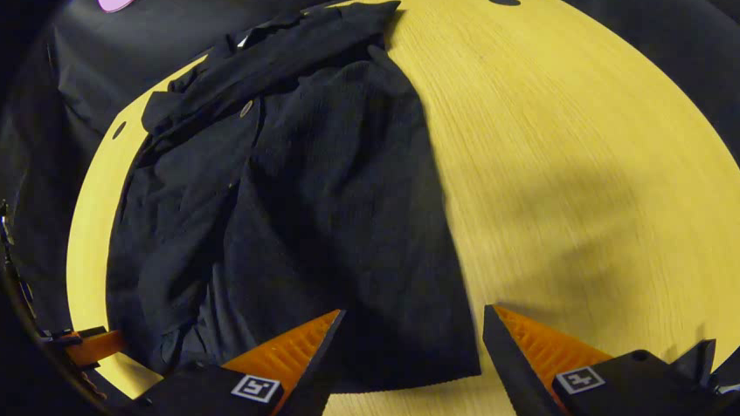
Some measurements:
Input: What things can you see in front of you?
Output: I can see a dark garment on a yellow table, two orange and black gripper fingers with square markers, and black material around the table.
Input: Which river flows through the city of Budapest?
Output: The Danube
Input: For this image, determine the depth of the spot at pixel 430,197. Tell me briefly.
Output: It's 0.187 m away.
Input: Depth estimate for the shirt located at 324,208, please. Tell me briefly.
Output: Around 0.202 m.
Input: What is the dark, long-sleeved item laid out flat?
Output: Shirt
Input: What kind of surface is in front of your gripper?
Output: A yellow wood-grain tabletop
